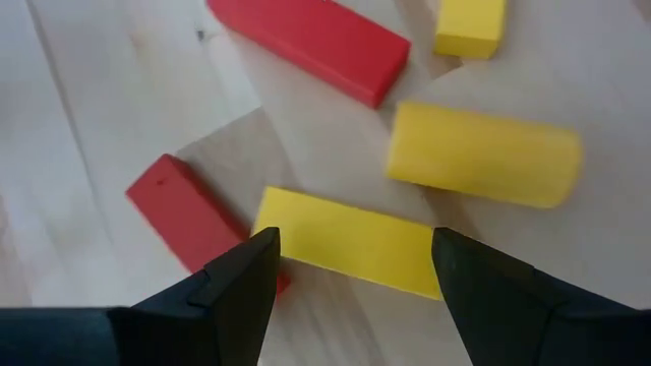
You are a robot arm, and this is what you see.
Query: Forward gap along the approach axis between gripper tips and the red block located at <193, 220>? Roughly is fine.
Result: 2 centimeters.
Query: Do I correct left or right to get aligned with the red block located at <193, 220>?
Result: Looks like left.
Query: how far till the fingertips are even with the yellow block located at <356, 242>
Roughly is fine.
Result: 1 centimeter from the fingertips.
